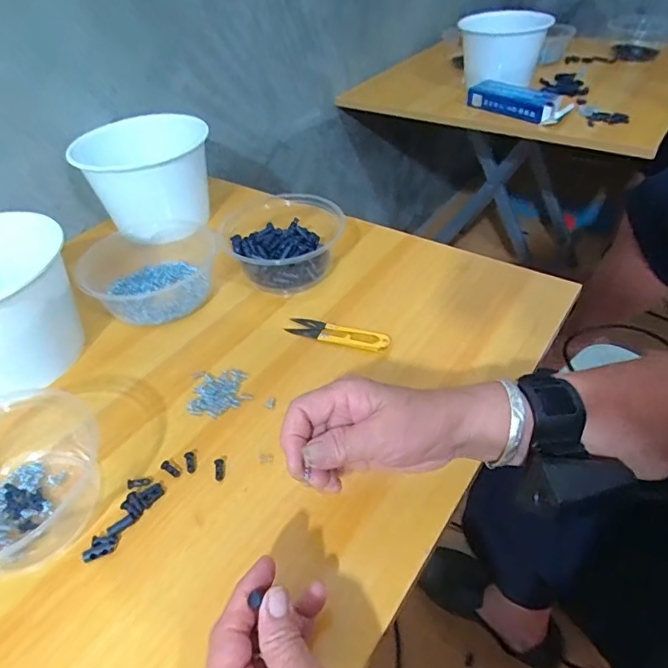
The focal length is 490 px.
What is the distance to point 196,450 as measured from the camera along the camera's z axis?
0.39 metres

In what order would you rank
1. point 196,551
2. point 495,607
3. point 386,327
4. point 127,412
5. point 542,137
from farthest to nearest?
point 542,137 → point 495,607 → point 386,327 → point 127,412 → point 196,551

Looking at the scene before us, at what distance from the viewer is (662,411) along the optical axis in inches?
11.91

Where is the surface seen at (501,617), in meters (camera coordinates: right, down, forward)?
(0.218, 0.367, 0.637)

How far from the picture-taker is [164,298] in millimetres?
506

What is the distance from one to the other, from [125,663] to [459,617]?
567 mm

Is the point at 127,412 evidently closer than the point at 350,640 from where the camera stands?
No

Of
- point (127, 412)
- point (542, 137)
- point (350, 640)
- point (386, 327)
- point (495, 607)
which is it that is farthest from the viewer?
point (542, 137)

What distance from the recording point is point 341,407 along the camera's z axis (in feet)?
0.97

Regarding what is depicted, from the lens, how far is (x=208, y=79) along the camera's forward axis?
680 mm

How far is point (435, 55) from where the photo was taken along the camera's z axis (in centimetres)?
89.0

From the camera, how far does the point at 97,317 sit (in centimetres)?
52.6

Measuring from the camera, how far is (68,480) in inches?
14.55

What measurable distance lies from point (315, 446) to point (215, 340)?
0.22 meters

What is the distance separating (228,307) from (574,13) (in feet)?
2.90

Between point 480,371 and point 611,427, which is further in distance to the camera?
point 480,371

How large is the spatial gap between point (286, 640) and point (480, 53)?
799 millimetres

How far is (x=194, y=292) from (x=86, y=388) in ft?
0.46

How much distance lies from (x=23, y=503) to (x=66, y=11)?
0.50 meters

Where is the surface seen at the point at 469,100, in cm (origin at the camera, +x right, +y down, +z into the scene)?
(21.5, -37.0, 77.9)

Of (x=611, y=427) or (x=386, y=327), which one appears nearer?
(x=611, y=427)

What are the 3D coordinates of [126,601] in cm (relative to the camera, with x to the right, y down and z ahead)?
(-12.9, 16.6, 30.6)

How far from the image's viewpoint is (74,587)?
318 millimetres
